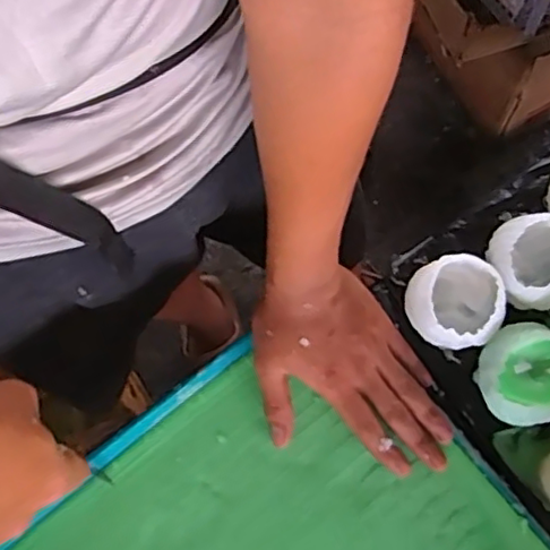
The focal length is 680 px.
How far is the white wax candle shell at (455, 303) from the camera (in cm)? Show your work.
Edges: (404, 302), (507, 302)
Physical size ≈ 8.6 cm
Size in the image = 507 − 404 = 103 px
Distance from the camera = focal length × physical size / size in the image = 680 × 8.6 / 103 = 56.8 cm
